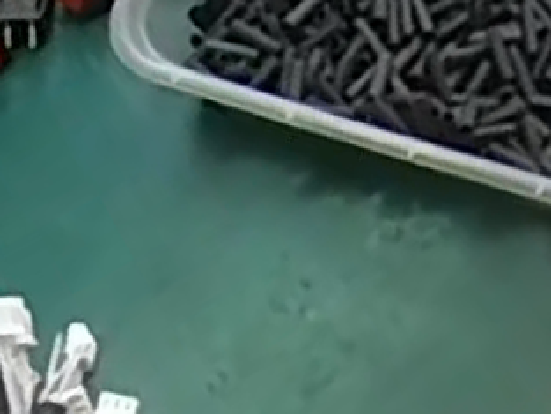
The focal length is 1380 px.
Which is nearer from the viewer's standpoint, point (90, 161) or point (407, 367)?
point (407, 367)

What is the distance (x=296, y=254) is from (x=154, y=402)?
0.172 ft

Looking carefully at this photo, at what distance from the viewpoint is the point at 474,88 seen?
358mm

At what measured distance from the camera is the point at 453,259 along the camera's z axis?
34.6cm

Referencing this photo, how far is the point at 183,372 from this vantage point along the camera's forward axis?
0.34 m

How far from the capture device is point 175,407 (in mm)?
333

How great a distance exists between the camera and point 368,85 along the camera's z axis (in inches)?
13.94

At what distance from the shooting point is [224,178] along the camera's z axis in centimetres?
36.4

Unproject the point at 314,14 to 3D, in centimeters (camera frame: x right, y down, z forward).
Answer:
(1.0, -5.1, 36.3)

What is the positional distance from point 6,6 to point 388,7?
0.340ft

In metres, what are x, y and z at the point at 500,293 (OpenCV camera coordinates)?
(0.056, 0.021, 0.341)

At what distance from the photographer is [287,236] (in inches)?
13.97

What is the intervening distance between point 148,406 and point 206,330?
2.4cm

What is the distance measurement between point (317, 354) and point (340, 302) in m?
0.01

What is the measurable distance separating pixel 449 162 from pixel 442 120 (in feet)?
0.10

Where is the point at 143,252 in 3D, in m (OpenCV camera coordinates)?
(-0.034, 0.012, 0.354)

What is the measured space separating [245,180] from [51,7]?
0.07m

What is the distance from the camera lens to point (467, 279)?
0.34m

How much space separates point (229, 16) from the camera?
360 millimetres
